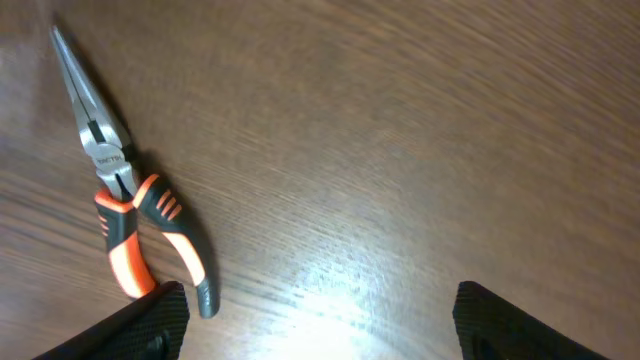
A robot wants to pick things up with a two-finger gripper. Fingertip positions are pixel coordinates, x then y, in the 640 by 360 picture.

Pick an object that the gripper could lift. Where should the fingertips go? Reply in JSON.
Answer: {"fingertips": [[88, 200], [193, 181]]}

